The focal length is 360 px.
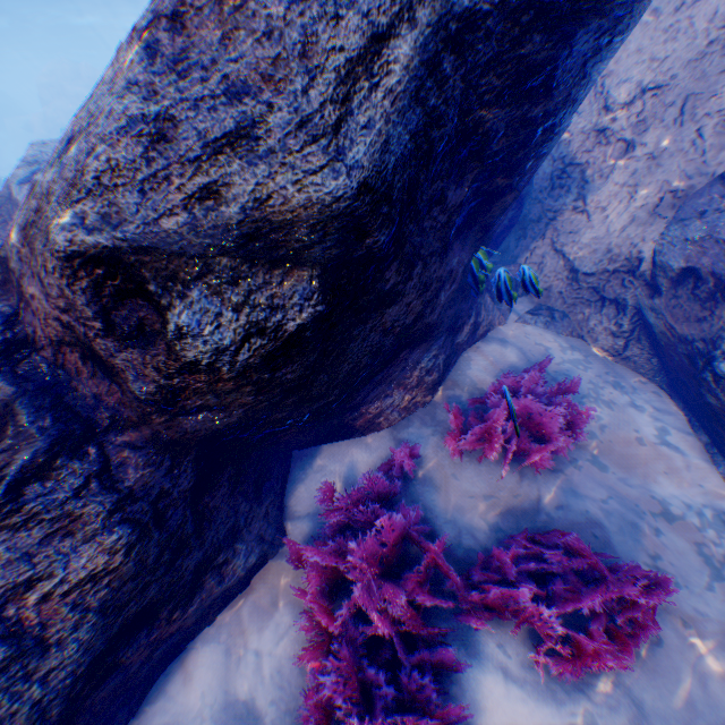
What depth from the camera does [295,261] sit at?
2.20 m

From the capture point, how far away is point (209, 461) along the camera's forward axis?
3.05 metres

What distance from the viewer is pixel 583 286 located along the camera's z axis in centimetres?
525

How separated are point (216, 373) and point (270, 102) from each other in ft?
4.53

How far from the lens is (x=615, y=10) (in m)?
2.16

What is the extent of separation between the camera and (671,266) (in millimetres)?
4203

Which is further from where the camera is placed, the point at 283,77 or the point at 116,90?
the point at 116,90

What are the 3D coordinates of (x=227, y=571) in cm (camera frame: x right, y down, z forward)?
(-119, 184, 320)

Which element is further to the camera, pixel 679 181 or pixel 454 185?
pixel 679 181

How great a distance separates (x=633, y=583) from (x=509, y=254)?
490 centimetres

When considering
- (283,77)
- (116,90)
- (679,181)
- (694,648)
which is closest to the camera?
(283,77)

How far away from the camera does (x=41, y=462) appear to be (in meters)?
2.30

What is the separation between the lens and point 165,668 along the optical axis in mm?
3195

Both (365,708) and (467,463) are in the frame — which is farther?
(467,463)

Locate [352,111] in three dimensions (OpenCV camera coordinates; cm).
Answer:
(-5, -118, 170)

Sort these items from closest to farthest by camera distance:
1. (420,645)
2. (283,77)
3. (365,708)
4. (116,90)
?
(283,77) → (116,90) → (365,708) → (420,645)

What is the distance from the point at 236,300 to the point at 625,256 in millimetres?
5023

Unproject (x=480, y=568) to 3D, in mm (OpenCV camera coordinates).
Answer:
(960, 1667, 2939)

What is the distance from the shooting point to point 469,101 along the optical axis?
232cm

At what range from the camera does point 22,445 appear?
241 centimetres

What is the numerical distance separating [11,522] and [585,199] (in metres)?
6.79

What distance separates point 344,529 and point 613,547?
7.88 ft

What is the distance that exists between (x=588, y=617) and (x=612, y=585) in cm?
42
